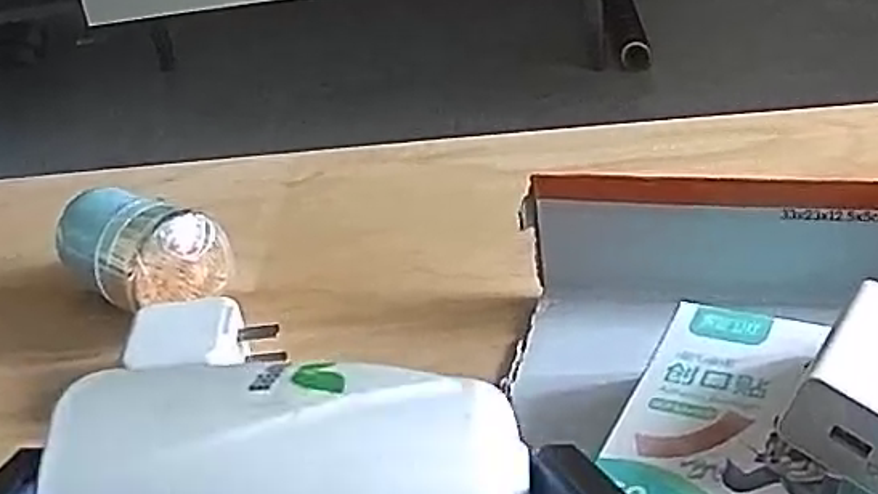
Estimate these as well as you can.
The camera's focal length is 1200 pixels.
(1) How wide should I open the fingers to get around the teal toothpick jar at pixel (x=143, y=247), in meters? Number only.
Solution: 0.046
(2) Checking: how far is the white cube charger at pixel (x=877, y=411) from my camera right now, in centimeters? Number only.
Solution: 27.6
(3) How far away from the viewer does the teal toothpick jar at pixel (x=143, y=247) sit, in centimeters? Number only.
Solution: 44.4
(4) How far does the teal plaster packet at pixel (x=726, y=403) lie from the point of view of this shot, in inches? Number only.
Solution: 12.3
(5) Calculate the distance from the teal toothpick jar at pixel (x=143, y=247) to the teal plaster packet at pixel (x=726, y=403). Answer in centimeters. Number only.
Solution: 22.2
